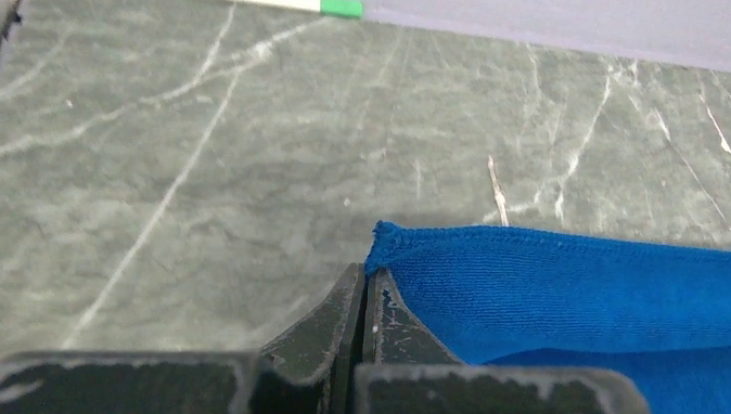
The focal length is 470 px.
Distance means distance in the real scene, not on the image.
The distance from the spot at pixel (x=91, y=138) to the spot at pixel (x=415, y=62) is 21 centimeters.
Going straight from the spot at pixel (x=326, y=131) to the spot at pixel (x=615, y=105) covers 23 centimeters.
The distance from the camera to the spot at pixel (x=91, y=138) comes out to 25 centimeters.
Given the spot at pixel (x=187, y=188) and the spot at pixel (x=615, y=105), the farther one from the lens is the spot at pixel (x=615, y=105).
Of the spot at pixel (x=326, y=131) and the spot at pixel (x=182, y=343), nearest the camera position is the spot at pixel (x=182, y=343).
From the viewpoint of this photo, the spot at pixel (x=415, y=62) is 33 centimeters away.
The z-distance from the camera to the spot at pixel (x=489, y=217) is 28 centimeters.
